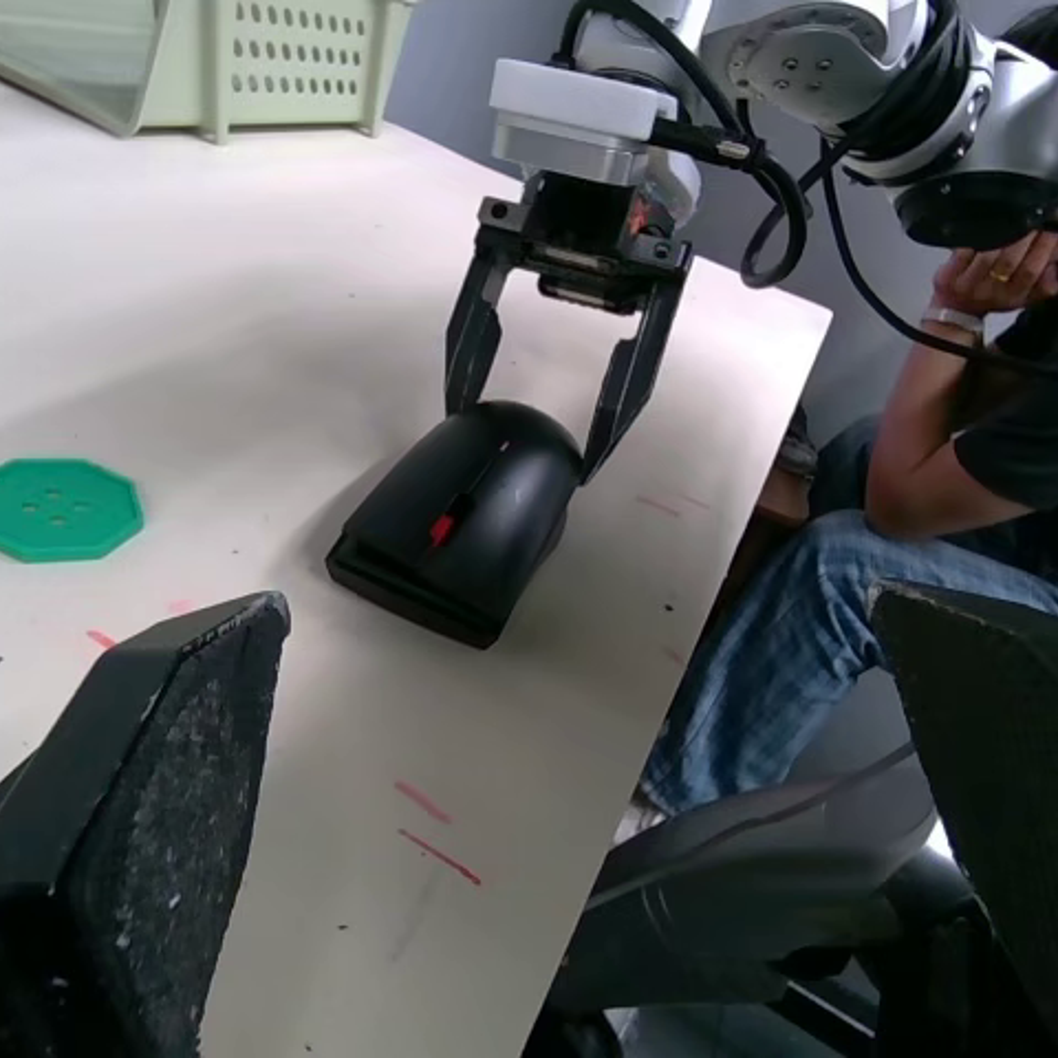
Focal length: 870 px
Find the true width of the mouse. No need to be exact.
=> In reality, the mouse is 6 centimetres wide.
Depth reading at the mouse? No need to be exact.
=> The z-distance from the camera to the mouse is 26 centimetres.
